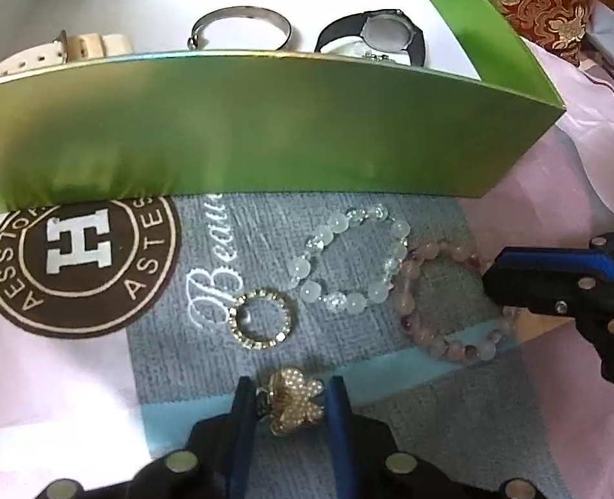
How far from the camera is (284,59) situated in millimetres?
100

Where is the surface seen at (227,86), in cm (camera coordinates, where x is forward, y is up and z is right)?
(10.6, 4.8, -2.2)

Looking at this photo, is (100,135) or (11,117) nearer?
(11,117)

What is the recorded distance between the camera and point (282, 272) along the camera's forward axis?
0.486ft

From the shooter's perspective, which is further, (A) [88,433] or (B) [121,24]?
(B) [121,24]

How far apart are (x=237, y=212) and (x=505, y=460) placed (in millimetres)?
149

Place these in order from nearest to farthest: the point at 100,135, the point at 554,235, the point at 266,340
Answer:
the point at 100,135 → the point at 266,340 → the point at 554,235

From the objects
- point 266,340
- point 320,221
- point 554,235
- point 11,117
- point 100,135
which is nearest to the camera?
point 11,117

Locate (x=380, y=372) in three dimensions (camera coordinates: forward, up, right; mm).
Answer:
(137, -44, 27)

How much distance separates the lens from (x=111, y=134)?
0.11 metres

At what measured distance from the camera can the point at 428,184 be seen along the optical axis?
17.2cm

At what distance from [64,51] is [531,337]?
8.63 inches

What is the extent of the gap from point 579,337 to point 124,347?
20.4cm

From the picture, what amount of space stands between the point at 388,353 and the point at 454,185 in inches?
3.39

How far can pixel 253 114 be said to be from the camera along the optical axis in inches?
4.68

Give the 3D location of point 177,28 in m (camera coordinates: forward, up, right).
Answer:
(0.200, 0.134, -0.074)

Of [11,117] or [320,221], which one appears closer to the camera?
[11,117]

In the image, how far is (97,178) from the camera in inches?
5.17

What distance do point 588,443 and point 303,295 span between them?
0.503ft

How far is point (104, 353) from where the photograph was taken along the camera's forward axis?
11.7cm

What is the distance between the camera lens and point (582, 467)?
12.8 centimetres

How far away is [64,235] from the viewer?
0.437 feet

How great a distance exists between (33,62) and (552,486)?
259 millimetres
